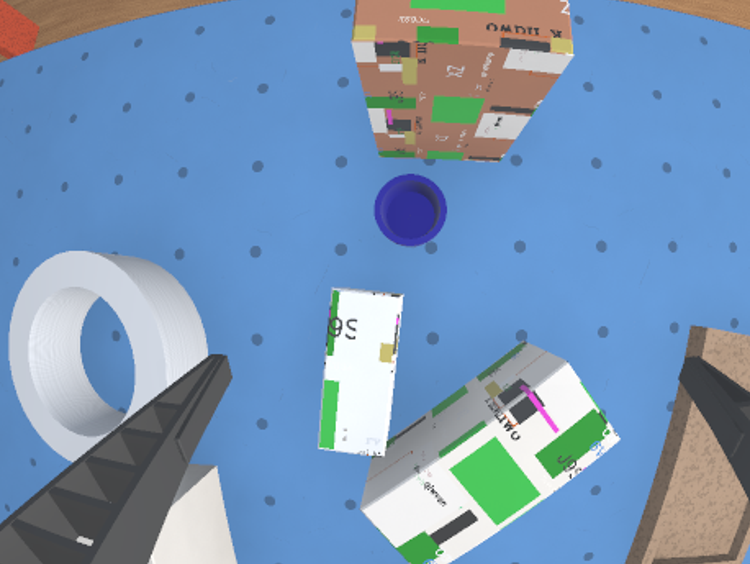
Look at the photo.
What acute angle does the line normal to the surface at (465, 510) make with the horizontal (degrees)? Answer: 90°.
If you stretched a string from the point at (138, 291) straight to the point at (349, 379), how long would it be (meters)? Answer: 0.107 meters.
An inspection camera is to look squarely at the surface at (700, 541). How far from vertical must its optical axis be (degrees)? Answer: 0°.
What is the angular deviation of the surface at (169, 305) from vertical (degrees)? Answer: 0°.
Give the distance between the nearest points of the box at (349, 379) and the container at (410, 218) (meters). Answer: 0.023 meters.
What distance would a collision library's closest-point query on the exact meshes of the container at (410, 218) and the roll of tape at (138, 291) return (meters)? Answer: 0.110 meters.
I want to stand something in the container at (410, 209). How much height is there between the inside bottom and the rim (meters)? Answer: 0.019 meters.
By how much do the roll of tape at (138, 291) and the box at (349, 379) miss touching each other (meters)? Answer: 0.074 meters.
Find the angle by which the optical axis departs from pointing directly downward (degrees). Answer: 5°.
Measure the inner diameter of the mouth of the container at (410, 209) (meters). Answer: 0.028 meters.
